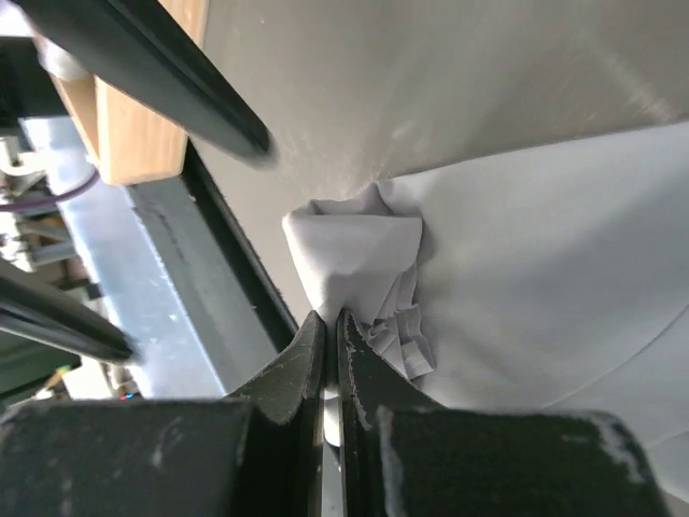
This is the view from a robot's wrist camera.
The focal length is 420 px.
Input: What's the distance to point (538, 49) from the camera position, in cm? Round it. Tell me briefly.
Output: The range from the camera to point (538, 49) is 10 cm.
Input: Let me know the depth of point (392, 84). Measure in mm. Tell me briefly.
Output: Along the camera's viewing axis, point (392, 84) is 135 mm out.
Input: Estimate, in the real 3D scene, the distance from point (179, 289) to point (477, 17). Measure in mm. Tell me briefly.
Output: Straight-line distance, point (179, 289) to point (477, 17): 325 mm.
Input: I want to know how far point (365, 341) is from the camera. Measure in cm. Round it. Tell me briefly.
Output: From the viewpoint of this photo, point (365, 341) is 11 cm away.
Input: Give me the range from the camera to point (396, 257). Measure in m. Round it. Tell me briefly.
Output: Point (396, 257) is at a depth of 0.13 m.
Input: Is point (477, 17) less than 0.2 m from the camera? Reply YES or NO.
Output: YES.
